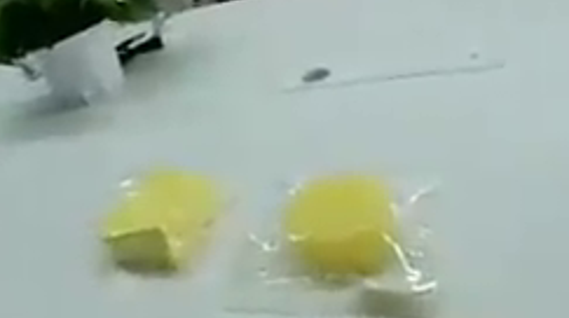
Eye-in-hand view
Query: depth of the bagged yellow block located at (165, 213)
Result: I'd estimate 40.1 cm.
Query: teleop here, will the bagged yellow block located at (165, 213) fit between the pads at 20 cm open? Write 1 for yes and 0 for no.
Result: 1
Query: Length of the straight line joining the potted plant located at (45, 10) and the bagged yellow block located at (165, 213)?
Result: It's about 51.9 cm.
